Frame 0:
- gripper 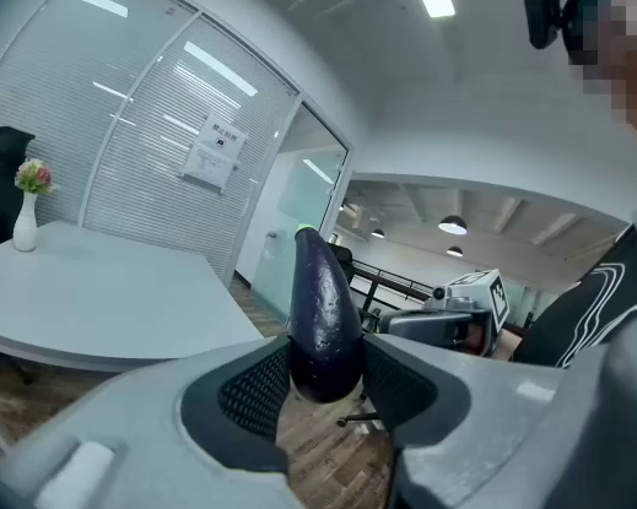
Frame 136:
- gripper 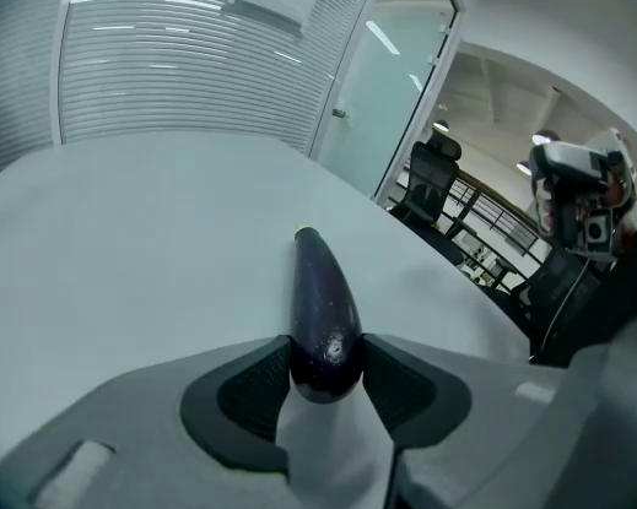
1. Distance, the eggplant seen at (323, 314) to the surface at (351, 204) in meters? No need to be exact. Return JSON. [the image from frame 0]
{"answer_m": 5.6}
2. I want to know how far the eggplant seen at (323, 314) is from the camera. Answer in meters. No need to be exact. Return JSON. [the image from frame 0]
{"answer_m": 0.1}
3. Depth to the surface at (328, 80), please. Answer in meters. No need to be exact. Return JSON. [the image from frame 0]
{"answer_m": 1.6}
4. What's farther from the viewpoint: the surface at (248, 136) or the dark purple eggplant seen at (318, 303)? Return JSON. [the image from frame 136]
{"answer": "surface at (248, 136)"}
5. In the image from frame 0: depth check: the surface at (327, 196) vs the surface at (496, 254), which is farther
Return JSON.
{"answer": "surface at (496, 254)"}
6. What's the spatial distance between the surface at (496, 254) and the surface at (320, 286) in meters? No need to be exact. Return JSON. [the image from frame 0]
{"answer_m": 6.5}
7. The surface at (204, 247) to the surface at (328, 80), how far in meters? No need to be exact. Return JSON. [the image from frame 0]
{"answer_m": 2.1}
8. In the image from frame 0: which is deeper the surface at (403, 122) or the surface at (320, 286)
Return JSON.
{"answer": "surface at (403, 122)"}
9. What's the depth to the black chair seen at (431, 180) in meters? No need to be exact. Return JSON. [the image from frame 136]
{"answer_m": 1.2}
